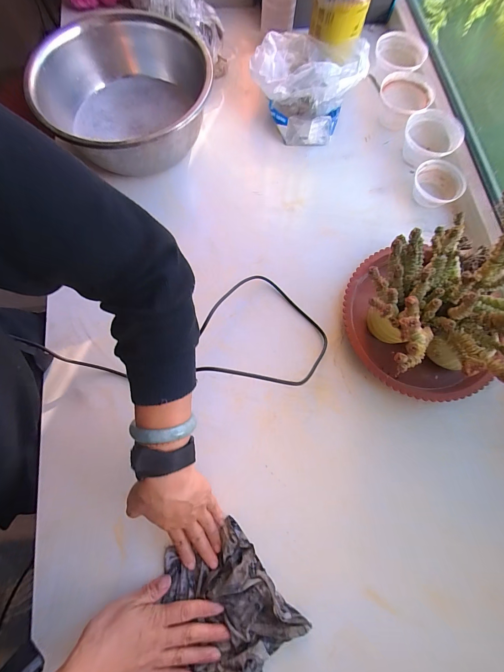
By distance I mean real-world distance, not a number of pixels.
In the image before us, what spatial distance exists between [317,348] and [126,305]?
311 mm

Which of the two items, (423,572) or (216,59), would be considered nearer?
(423,572)

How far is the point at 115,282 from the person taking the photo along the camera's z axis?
0.714 ft

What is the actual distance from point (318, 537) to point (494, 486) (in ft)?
0.860

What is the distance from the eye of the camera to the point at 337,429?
16.86 inches

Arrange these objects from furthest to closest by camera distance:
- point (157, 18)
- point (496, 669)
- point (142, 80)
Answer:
point (142, 80) → point (157, 18) → point (496, 669)

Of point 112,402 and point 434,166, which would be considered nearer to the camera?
point 112,402

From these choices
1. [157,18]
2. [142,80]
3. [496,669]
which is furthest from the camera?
[142,80]

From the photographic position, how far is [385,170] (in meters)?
0.544

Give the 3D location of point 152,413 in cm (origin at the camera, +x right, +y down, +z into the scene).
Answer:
(-9.0, 7.0, 26.5)

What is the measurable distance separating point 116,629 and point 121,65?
833mm

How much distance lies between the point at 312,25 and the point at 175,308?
637mm

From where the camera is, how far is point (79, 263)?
19.8cm

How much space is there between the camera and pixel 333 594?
37.1cm

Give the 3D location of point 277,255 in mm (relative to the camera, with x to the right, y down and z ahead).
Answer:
(43, -137, 497)

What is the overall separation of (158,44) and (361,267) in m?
0.526

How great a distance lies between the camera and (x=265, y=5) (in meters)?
0.543

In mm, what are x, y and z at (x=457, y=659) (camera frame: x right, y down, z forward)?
(251, 396, 357)

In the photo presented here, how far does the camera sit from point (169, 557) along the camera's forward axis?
0.371 metres

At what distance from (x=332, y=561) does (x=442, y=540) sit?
0.508 ft

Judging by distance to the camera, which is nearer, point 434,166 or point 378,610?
point 378,610

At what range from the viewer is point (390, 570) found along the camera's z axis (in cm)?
38.5

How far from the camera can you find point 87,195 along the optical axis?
19.4 cm
